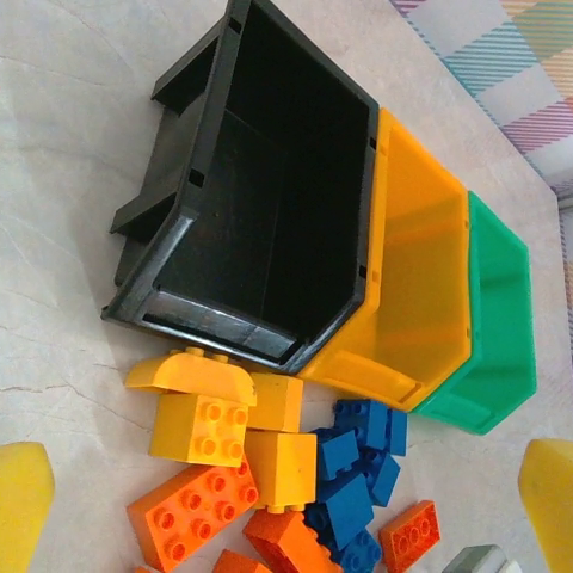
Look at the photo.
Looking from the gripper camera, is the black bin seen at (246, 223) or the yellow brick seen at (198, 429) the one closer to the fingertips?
yellow brick
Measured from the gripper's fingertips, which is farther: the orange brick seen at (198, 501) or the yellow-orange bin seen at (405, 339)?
yellow-orange bin
